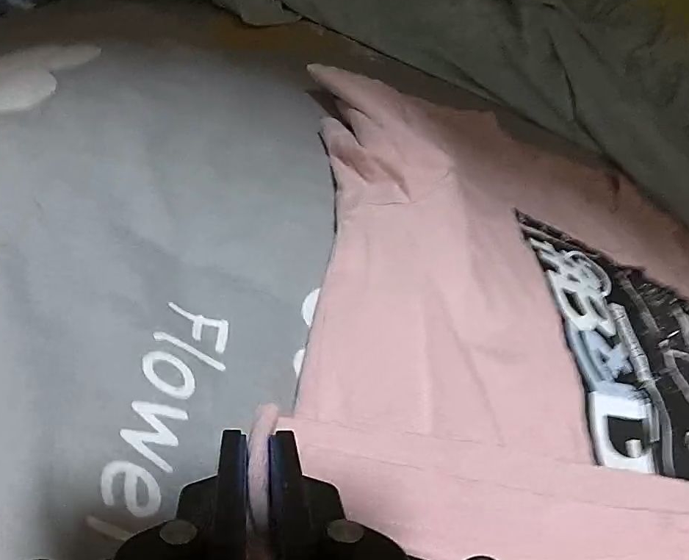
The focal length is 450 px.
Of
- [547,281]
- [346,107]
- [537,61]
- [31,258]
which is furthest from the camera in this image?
[537,61]

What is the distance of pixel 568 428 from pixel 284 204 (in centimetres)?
15.6

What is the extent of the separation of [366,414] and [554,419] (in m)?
0.086

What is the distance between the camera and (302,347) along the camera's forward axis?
0.151m

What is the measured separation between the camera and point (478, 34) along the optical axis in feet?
1.582

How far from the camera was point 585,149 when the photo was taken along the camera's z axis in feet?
1.616

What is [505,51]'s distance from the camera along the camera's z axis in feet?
1.574

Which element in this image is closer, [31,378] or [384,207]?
[31,378]

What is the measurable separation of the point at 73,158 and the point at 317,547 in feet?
0.640

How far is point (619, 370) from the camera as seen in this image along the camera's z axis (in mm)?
206

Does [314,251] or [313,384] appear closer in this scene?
[313,384]

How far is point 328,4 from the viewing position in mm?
469

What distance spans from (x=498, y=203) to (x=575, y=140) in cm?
31.4

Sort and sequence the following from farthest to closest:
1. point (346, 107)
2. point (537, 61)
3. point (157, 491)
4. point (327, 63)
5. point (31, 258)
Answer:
1. point (537, 61)
2. point (327, 63)
3. point (346, 107)
4. point (31, 258)
5. point (157, 491)

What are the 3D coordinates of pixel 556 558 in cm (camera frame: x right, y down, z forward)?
(7.6, 8.7, 11.8)

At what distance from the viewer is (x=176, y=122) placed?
227 mm

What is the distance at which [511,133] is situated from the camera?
0.429 meters

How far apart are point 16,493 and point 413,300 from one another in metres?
0.147

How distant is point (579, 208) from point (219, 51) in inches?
12.58

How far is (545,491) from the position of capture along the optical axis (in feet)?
0.445

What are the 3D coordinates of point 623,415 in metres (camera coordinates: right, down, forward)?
(0.141, 0.059, 0.184)

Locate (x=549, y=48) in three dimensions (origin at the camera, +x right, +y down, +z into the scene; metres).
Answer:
(0.275, -0.293, 0.480)

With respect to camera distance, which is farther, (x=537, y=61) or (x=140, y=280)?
(x=537, y=61)
